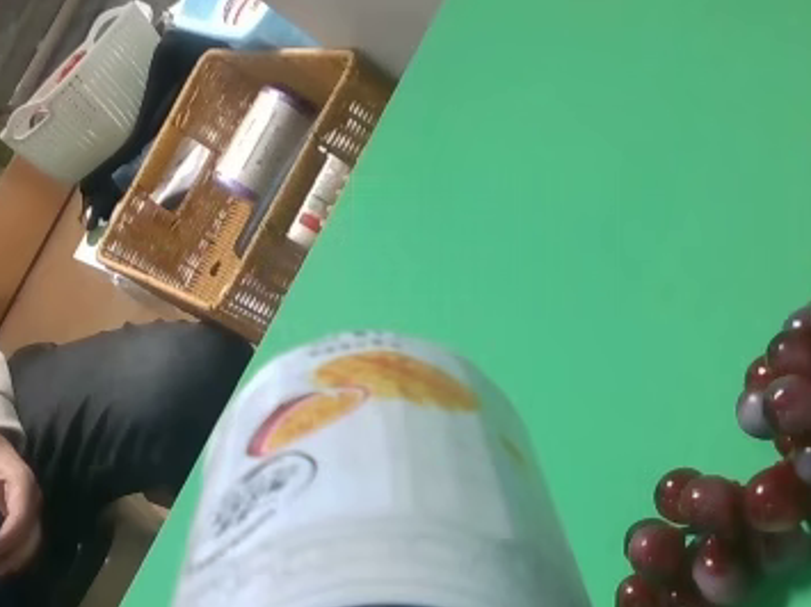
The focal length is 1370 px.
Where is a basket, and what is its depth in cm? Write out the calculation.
Pixel: (78, 119)
Endpoints: (34, 165), (155, 31)
Size in the image = √((155 − 34)² + (165 − 31)²) = 181 px
Real size ≈ 19.2 cm
Distance = focal length × real size ÷ size in the image = 1370 × 19.2 ÷ 181 = 145.3 cm
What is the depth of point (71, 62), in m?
1.425
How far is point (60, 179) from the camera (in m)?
1.480
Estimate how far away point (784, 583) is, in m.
0.424
